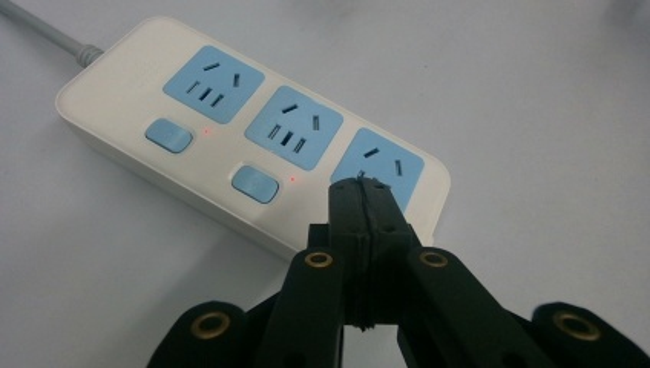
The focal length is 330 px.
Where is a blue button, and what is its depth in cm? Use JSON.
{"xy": [253, 183], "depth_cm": 13.6}
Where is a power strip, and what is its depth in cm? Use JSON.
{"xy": [224, 132], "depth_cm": 14.3}
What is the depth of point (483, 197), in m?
0.184
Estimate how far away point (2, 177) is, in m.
0.149
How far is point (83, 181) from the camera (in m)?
0.153
